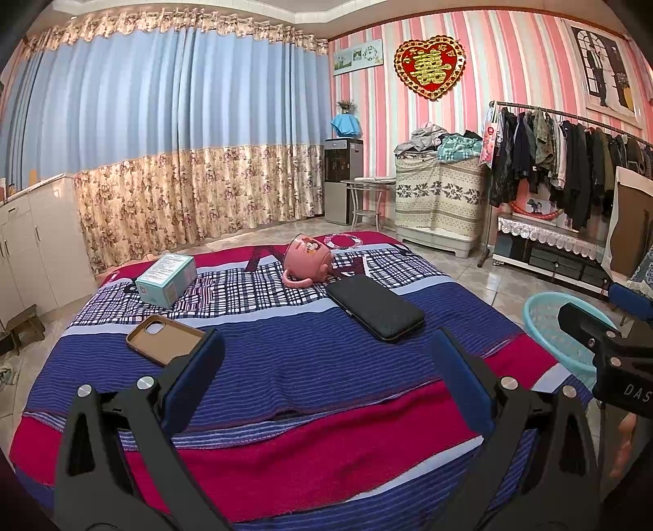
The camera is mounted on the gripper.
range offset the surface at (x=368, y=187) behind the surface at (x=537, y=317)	7.5 feet
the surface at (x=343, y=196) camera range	9.4 feet
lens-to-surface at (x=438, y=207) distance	6.4 feet
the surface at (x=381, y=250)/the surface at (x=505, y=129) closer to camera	the surface at (x=381, y=250)
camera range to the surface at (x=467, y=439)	0.5 feet
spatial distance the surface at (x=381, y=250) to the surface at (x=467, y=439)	1.4 feet
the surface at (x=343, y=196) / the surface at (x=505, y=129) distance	6.3 feet
